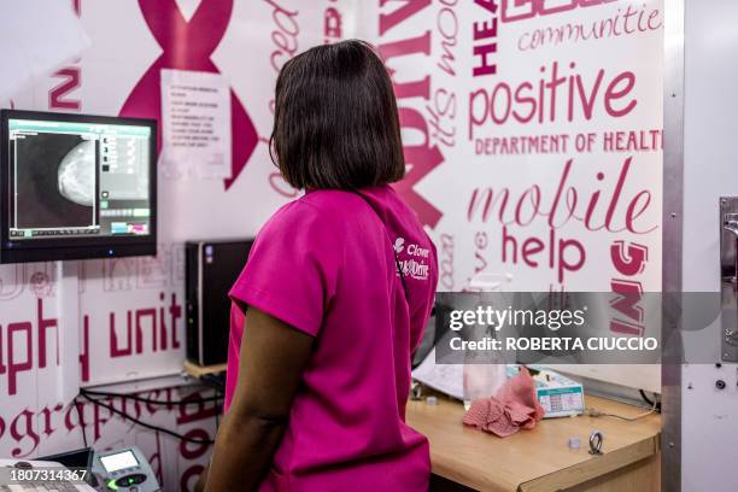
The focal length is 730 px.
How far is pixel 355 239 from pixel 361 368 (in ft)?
0.69

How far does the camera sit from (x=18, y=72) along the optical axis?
7.66ft

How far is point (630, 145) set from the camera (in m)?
2.15

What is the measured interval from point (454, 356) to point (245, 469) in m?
1.27

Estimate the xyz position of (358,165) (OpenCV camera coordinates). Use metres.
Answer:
(-0.02, -0.13, 1.23)

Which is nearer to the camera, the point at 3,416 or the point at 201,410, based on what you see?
the point at 3,416

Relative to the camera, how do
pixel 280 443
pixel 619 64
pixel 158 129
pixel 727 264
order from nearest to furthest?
1. pixel 280 443
2. pixel 727 264
3. pixel 619 64
4. pixel 158 129

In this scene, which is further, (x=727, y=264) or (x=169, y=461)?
(x=169, y=461)

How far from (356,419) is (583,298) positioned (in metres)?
1.30

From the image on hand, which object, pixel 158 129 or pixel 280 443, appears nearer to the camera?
pixel 280 443

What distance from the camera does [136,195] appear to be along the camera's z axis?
2.51 meters

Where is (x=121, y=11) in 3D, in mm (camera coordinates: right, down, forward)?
(-859, -813, 2545)

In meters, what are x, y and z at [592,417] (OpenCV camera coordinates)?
(0.64, 0.49, 2.10)

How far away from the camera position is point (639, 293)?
2150 millimetres

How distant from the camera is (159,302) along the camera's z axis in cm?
272

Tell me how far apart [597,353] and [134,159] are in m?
1.64

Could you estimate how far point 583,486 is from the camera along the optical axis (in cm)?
182

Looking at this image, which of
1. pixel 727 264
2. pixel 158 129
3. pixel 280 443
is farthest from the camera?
pixel 158 129

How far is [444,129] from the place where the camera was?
2742 mm

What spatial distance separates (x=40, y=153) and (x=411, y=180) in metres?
1.34

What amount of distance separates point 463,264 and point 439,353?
407 mm

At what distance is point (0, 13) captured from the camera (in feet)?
7.51

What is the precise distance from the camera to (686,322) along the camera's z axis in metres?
1.87
